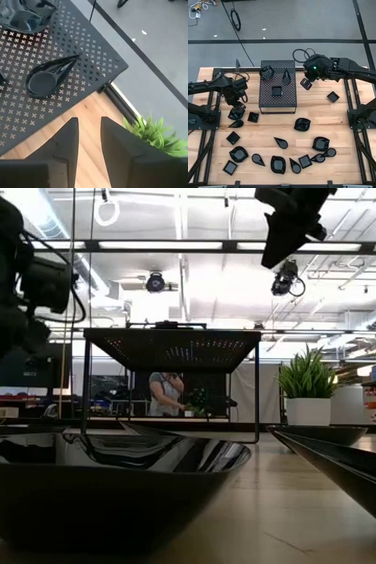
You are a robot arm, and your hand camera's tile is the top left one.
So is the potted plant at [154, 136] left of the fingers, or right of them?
Right, that's it.
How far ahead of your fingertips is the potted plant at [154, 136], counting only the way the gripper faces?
14 centimeters or so.
